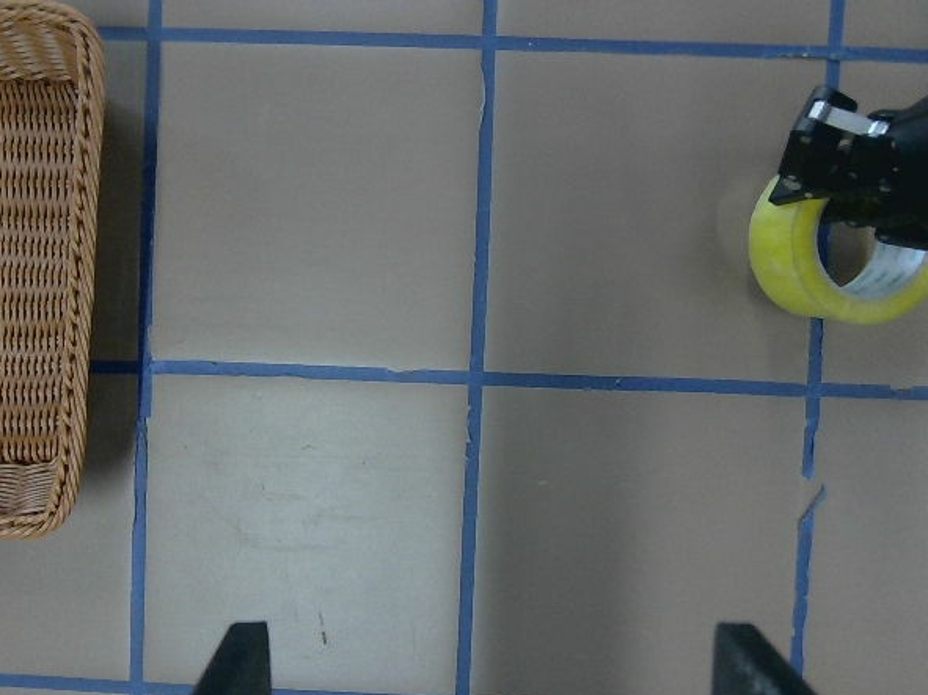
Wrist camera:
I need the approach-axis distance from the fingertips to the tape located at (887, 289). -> roughly 0.319 m
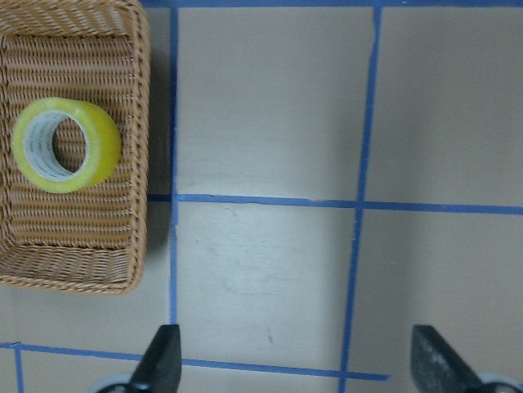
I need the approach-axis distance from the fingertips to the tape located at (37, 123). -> roughly 0.296 m
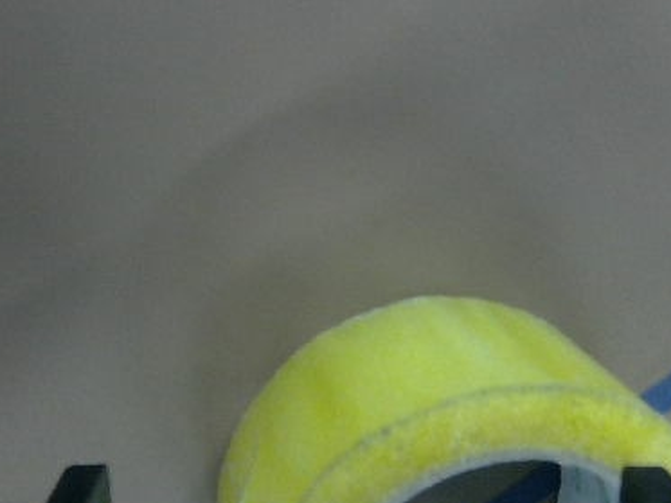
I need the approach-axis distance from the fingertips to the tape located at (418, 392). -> roughly 0.013 m
